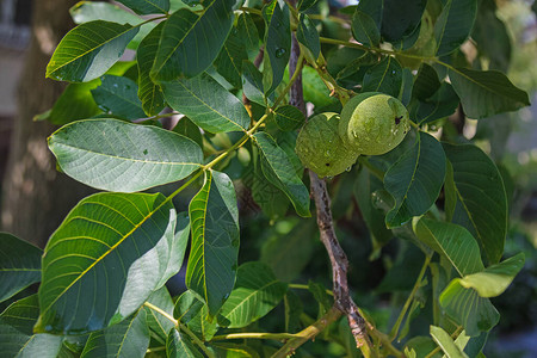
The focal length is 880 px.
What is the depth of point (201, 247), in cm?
56.5
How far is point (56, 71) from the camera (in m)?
0.599
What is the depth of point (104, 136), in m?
0.569
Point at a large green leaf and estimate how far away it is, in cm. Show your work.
Position in the image: (123, 154)
Endpoints: (49, 147), (201, 161)
Apparent span = √((201 − 49)² + (161 − 147)²) = 153 px
Actual span ≈ 9.9 cm
Depth = focal length × actual span ÷ apparent span = 880 × 9.9 ÷ 153 = 56.9 cm
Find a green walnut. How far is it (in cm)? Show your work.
Position in the image: (374, 123)
Endpoints: (339, 130), (407, 117)
Apparent span = √((407 − 339)² + (130 − 117)²) = 69 px
Actual span ≈ 4.6 cm
Depth = focal length × actual span ÷ apparent span = 880 × 4.6 ÷ 69 = 58.7 cm
